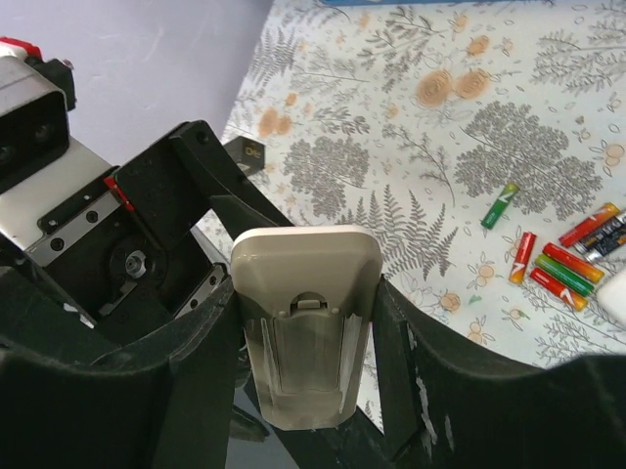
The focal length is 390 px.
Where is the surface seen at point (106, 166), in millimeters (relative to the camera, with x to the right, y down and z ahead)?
(-107, -37, 196)

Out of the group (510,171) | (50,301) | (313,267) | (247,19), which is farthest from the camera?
(247,19)

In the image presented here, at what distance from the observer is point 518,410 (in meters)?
0.049

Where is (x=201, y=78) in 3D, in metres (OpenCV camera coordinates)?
(-0.192, -0.276, 0.657)

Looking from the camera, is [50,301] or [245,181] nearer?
[50,301]

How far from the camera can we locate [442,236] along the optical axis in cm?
37.4

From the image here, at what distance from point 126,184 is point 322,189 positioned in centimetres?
32.7

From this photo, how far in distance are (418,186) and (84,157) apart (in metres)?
0.307

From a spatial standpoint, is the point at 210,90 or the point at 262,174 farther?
the point at 210,90

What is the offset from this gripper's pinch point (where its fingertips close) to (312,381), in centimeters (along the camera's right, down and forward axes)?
(0.1, 4.2, 1.5)

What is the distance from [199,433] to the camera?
89mm

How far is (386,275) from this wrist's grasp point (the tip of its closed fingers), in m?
0.277

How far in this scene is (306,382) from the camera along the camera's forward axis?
16.4 cm

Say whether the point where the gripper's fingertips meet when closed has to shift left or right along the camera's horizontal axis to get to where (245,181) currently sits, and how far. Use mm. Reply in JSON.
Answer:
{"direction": "left", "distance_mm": 38}

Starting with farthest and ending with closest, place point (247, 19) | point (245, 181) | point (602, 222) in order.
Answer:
point (247, 19) > point (602, 222) > point (245, 181)

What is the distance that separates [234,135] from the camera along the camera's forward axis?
0.664 metres

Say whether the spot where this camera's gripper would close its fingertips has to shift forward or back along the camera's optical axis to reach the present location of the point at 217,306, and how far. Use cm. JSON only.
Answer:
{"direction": "back", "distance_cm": 3.6}

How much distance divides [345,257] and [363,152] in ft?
1.166

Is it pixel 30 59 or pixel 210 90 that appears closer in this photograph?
pixel 30 59

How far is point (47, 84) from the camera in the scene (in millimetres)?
152

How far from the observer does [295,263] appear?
0.399ft

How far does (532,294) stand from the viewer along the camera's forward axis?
313 millimetres

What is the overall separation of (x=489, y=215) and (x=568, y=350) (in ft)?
0.402

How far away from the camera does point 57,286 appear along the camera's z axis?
0.174m

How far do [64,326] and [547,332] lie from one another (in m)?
0.325

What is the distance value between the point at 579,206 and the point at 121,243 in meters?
0.325

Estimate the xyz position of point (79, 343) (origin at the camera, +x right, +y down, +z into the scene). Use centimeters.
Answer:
(-9.2, 4.1, 14.9)
